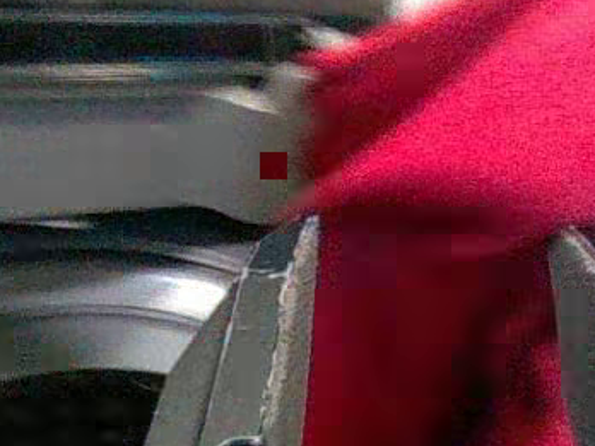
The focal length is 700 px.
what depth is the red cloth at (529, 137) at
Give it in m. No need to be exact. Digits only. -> 0.09
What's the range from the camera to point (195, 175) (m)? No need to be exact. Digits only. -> 0.35
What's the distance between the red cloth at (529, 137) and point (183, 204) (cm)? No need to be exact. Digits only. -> 28
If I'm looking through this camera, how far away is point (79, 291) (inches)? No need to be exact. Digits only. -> 16
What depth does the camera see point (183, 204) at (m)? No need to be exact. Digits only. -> 0.36
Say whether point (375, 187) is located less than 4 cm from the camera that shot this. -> no
